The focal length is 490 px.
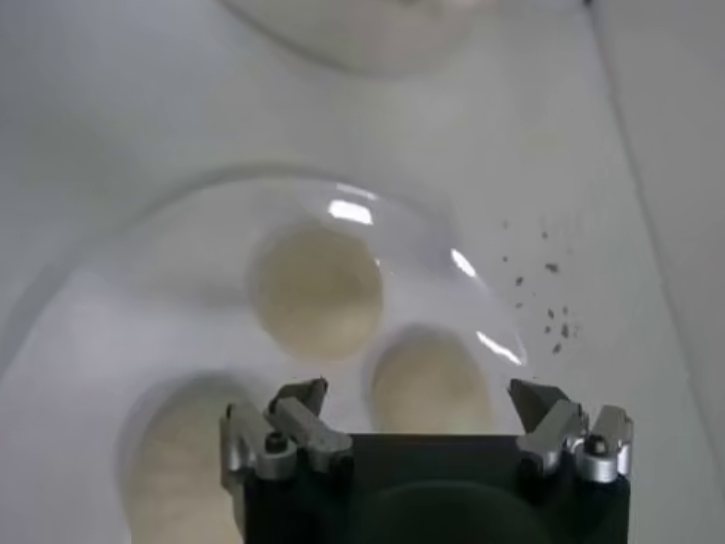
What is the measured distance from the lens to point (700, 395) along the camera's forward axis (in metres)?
0.433

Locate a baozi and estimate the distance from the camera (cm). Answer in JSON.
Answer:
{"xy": [428, 382], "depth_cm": 33.2}

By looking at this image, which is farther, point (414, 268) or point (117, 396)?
point (414, 268)

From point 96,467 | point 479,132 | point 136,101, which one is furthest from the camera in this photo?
point 479,132

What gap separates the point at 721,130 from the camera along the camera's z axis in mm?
419

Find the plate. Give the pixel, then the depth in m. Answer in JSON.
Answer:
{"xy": [68, 355], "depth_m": 0.252}

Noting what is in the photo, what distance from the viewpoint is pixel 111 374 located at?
0.263 metres

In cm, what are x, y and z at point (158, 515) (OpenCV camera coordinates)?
(-10.5, 12.5, 25.8)

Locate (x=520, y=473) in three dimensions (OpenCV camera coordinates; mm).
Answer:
(49, 62, 147)

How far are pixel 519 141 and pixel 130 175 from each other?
1.011 feet

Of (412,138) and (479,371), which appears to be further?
(412,138)

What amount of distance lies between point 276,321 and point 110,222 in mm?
110

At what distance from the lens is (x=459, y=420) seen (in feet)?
1.093

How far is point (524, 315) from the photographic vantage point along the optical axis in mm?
381

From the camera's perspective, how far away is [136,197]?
29.8cm

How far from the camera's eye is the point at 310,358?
307mm

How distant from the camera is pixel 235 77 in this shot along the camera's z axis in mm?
341

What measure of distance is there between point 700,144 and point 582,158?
0.110 m

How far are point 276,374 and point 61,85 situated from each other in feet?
0.698
